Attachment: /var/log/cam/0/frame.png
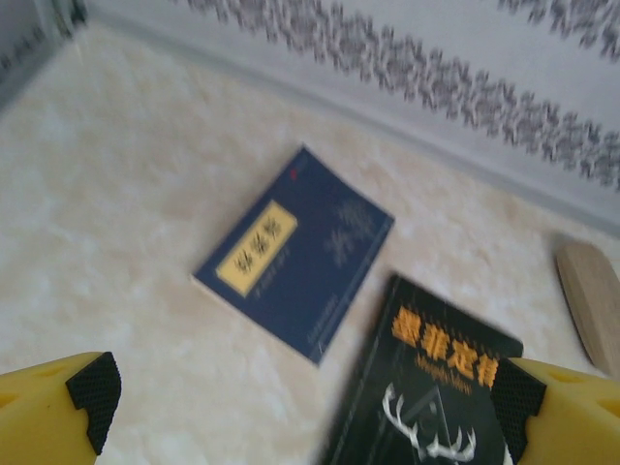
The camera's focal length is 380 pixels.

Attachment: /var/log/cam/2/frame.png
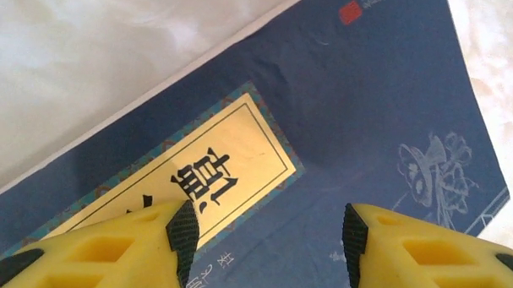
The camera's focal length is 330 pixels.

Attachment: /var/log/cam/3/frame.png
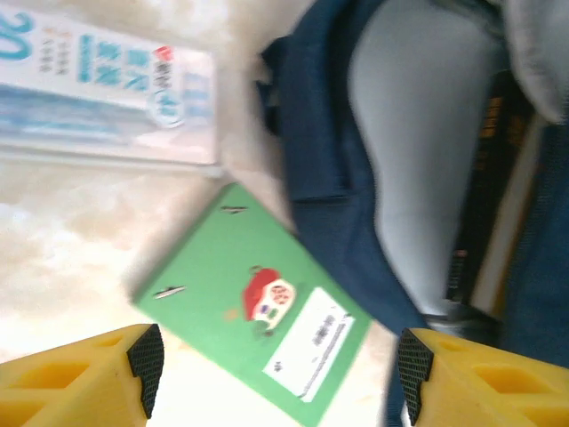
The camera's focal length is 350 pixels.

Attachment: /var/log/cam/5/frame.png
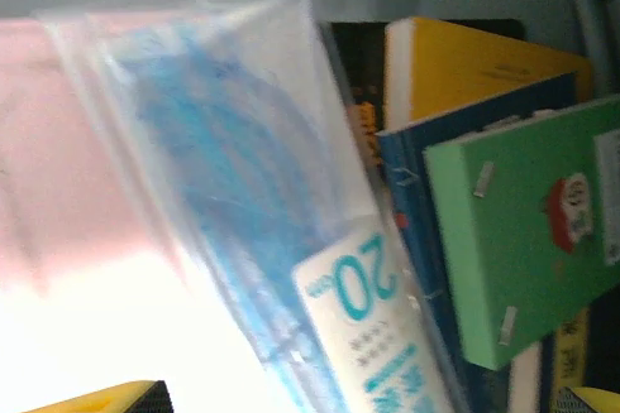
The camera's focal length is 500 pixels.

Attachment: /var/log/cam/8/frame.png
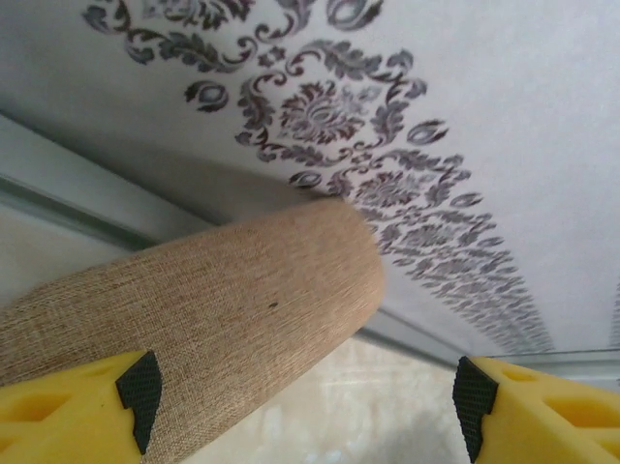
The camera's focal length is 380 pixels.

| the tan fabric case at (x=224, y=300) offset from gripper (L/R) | Left 3 cm |
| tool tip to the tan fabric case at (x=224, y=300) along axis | 3 cm |
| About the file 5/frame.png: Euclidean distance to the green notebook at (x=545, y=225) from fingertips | 14 cm |
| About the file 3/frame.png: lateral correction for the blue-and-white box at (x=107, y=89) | Left |
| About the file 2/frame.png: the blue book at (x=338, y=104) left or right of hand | Right |
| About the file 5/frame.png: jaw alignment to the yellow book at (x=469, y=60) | Right 4 cm, up 4 cm |
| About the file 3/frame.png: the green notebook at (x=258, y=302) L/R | Left |
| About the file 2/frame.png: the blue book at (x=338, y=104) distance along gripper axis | 3 cm |
